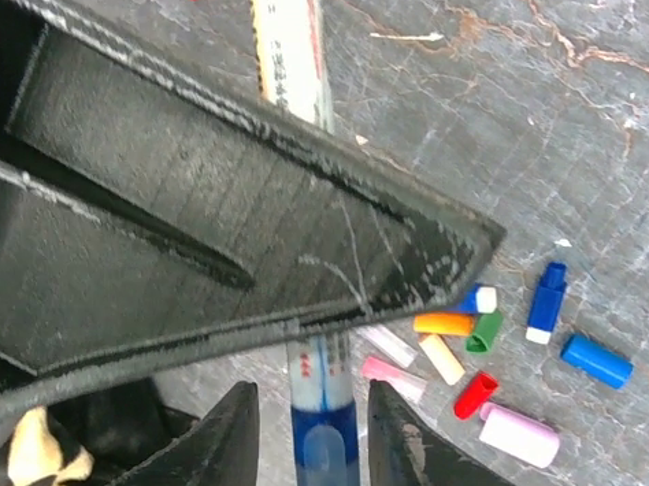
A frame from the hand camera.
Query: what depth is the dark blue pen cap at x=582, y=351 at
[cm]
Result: Approximately 29 cm.
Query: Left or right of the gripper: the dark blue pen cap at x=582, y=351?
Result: Right.
